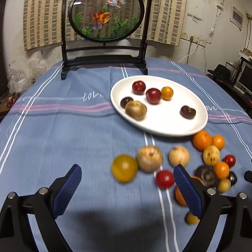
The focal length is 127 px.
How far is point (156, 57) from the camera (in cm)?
106.0
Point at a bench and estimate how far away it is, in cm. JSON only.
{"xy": [65, 144], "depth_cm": 21.4}
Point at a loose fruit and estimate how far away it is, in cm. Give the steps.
Pixel: (148, 158)
Opposite edges: (146, 145), (153, 172)
Size in pixels = sqrt((153 - 146)**2 + (172 - 145)**2) = 28 px
Actual size ~ 4.2 cm
Depth = focal length * actual size / size in pixels = 127 * 4.2 / 28 = 19.1 cm
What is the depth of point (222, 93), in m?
0.46
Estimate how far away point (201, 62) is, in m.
1.09
